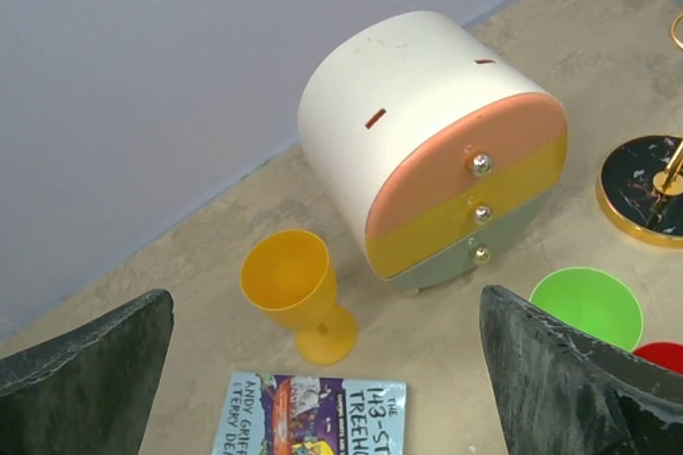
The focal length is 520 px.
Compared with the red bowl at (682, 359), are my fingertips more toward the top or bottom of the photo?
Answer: The fingertips are closer to the top edge than the red bowl at (682, 359).
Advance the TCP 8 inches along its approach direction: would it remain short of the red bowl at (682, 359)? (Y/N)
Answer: N
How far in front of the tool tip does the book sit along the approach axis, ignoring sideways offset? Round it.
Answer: Roughly 4 inches.
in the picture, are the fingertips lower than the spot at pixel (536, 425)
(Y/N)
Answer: N.
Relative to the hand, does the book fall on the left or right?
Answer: Going by the photo, left.
